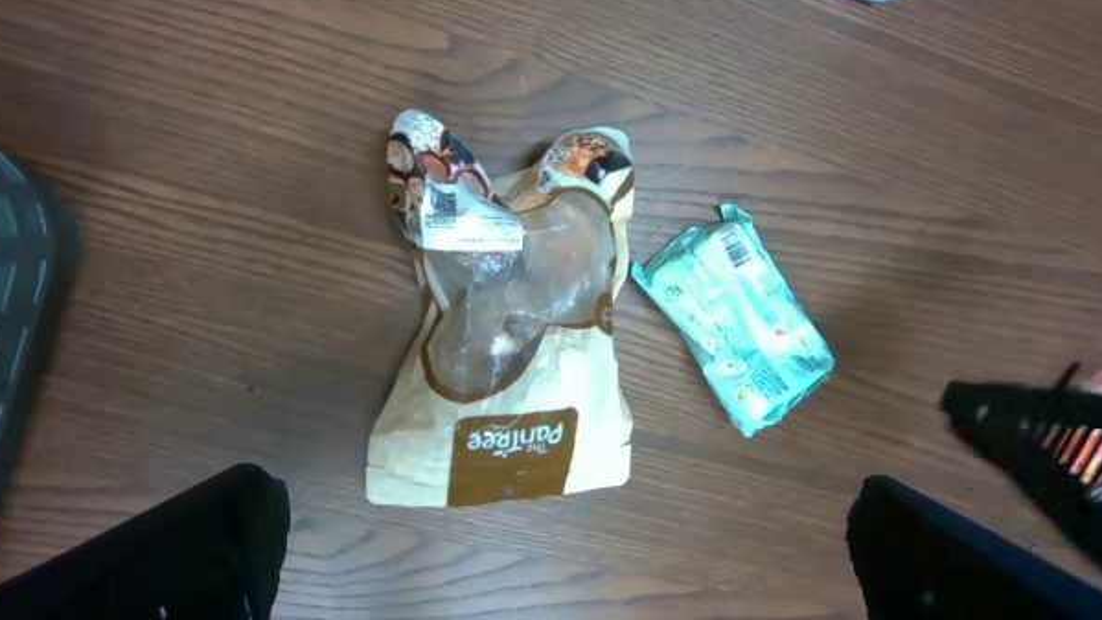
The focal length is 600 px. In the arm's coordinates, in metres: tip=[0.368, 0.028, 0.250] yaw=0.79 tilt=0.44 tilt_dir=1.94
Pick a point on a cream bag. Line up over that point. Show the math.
Cream bag: pixel (506, 381)
Spot straight below the gripper: (480, 332)
Error right in the picture ≈ 0.013 m
Error up in the picture ≈ -0.026 m
Picture right, in the arm's axes = (cos(yaw), sin(yaw)) = (cos(0.79), sin(0.79)) = (0.704, 0.710)
Picture up, in the arm's axes = (-sin(yaw), cos(yaw)) = (-0.710, 0.704)
Move = error right · picture right + error up · picture up = 0.013 · (0.704, 0.710) + (-0.026) · (-0.710, 0.704) = (0.028, -0.009) m
New position = tip + move = (0.368, 0.028) + (0.028, -0.009) = (0.396, 0.019) m
Distance to move = √(0.028² + (-0.009)²) = 0.029 m
Lined up to begin with (within 0.02 m)? 0.029 ≥ 0.02, so no
